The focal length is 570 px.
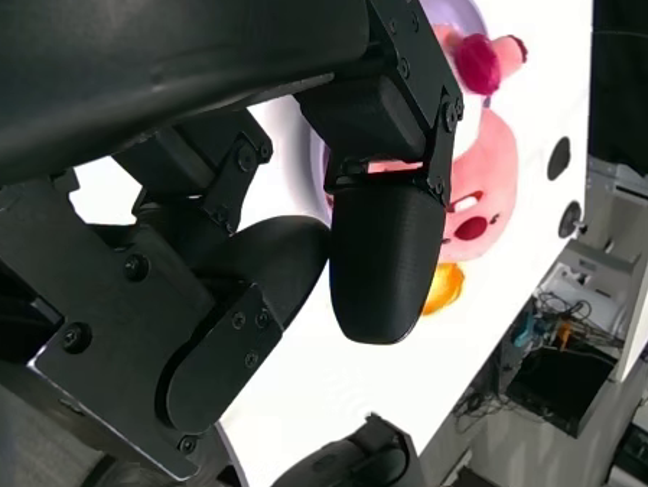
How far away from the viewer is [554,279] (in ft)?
8.424

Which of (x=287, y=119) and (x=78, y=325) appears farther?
(x=287, y=119)

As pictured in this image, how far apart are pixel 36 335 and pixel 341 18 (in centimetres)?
6.3

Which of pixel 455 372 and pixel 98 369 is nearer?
pixel 98 369

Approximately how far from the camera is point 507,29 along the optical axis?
49.8 centimetres

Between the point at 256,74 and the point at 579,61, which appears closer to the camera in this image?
the point at 256,74

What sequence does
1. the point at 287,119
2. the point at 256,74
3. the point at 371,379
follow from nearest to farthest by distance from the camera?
1. the point at 256,74
2. the point at 287,119
3. the point at 371,379

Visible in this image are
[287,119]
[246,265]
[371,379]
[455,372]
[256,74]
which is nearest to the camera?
[256,74]

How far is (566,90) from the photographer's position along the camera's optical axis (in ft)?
2.111

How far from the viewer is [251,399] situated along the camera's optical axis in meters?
0.441

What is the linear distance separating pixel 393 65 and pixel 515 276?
2.275 feet

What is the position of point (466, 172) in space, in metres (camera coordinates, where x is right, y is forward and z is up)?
(0.089, 0.348, 0.044)

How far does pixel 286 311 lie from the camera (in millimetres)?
117

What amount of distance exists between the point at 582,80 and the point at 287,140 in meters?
0.475

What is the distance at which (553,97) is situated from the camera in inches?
24.55

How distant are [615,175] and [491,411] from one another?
4.443 ft

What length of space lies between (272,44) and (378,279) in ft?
0.201

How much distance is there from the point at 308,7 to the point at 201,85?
2.4 cm

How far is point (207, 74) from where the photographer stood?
0.066 m

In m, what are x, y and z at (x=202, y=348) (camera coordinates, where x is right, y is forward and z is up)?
(-0.019, 0.097, -0.017)

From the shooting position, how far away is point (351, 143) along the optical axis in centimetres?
12.8

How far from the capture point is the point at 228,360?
10.1cm

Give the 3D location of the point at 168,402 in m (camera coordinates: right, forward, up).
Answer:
(-0.024, 0.094, -0.025)
